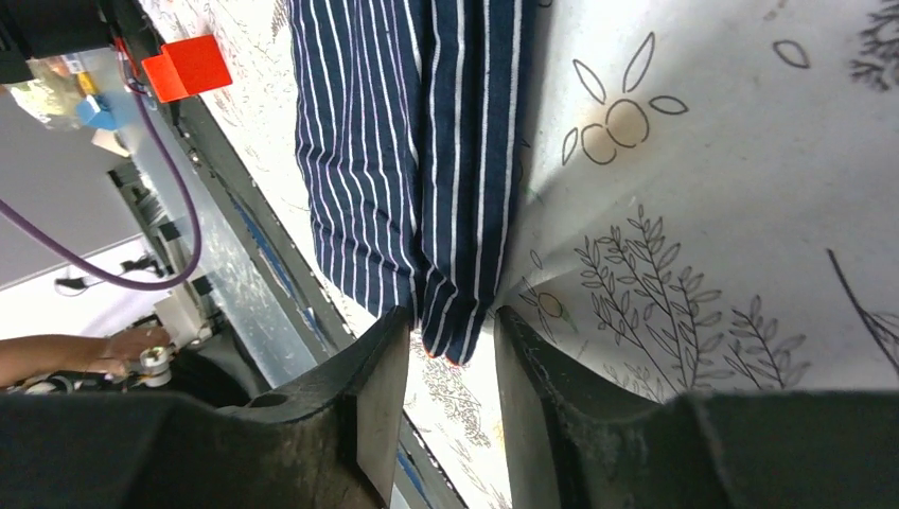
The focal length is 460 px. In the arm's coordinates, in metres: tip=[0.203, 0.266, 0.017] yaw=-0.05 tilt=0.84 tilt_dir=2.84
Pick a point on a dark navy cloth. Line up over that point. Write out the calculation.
Dark navy cloth: pixel (410, 66)
Where the gripper would land: (451, 315)
Error right in the image ≈ -0.016 m
Error up in the image ≈ 0.074 m
Image right, in the arm's axes = (cos(yaw), sin(yaw)) = (cos(-0.05), sin(-0.05)) = (0.999, -0.050)
Image up, in the arm's axes = (-sin(yaw), cos(yaw)) = (0.050, 0.999)
Move = error right * image right + error up * image up = -0.016 * (0.999, -0.050) + 0.074 * (0.050, 0.999) = (-0.012, 0.075) m
Target = tip + move = (0.203, 0.266) + (-0.012, 0.075) = (0.191, 0.341) m
Length of the move = sqrt((-0.012)^2 + 0.075^2) = 0.076 m
Lined up to begin with (within 0.02 m)? 0.076 >= 0.02, so no
